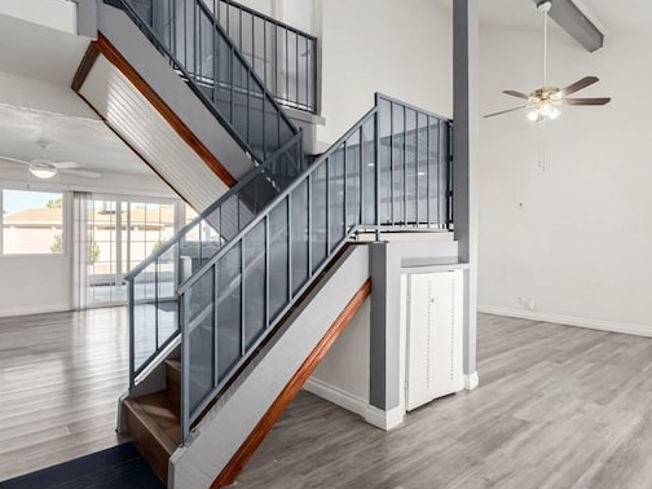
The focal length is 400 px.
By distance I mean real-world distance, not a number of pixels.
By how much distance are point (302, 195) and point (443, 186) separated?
5.57ft

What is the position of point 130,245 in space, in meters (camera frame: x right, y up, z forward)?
(-4.16, -0.01, 8.39)

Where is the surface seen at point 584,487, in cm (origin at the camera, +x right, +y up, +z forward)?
(145, -136, 232)

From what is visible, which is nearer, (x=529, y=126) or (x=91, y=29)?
(x=91, y=29)

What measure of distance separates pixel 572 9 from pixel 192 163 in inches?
207

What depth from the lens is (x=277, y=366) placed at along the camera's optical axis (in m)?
2.50

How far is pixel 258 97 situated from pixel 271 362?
8.35 feet

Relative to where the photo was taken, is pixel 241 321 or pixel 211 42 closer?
pixel 241 321

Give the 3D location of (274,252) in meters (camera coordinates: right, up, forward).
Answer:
(-0.33, -0.05, 2.57)

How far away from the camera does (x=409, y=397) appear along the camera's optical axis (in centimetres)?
321

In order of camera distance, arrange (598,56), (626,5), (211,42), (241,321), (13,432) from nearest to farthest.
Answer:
(241,321)
(13,432)
(211,42)
(626,5)
(598,56)

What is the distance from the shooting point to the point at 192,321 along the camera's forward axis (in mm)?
2176

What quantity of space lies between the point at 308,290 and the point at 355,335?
66 cm

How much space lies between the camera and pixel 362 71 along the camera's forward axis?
19.7ft

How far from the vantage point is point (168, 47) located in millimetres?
3307

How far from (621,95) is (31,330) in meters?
9.37

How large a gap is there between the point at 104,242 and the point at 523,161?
8.11 metres

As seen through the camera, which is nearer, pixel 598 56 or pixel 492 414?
pixel 492 414

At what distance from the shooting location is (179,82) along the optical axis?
320 cm

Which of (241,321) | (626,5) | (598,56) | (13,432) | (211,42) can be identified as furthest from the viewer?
(598,56)

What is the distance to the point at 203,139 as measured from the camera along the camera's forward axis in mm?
3404

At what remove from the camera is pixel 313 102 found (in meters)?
5.42

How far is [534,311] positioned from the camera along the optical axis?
688cm
